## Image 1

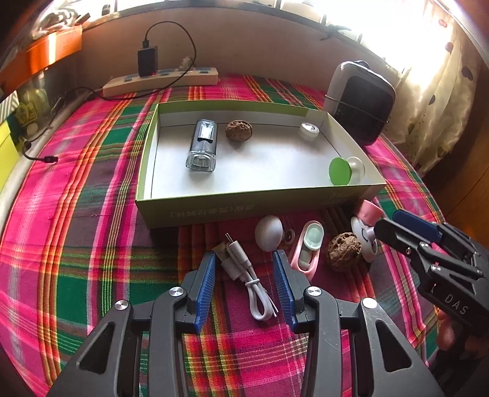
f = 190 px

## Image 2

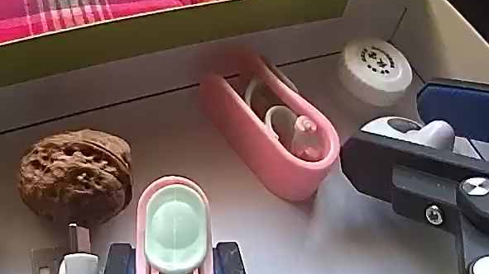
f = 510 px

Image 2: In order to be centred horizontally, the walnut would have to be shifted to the right.
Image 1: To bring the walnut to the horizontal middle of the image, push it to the left.
